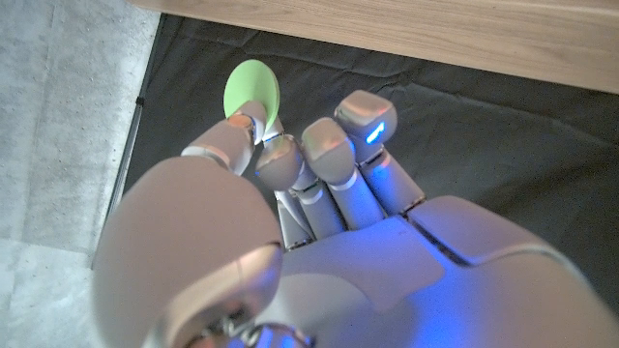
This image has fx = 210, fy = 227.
How far away does the coin at (252, 92) sit from the point where this was shot?
a. 0.128 meters
b. 0.196 meters
Answer:
a
Give an estimate of the distance between the coin at (252, 92) and the point at (492, 103).
a. 0.244 meters
b. 1.168 meters
c. 2.555 meters
d. 0.534 meters
Answer:
d
Would you say the point at (252, 115) or the point at (528, 159) is farther from the camera?
a. the point at (252, 115)
b. the point at (528, 159)
Answer:
b
Along the viewing direction, how far away is the point at (492, 103)?
a. 2.113 meters
b. 0.444 meters
c. 0.968 meters
Answer:
b
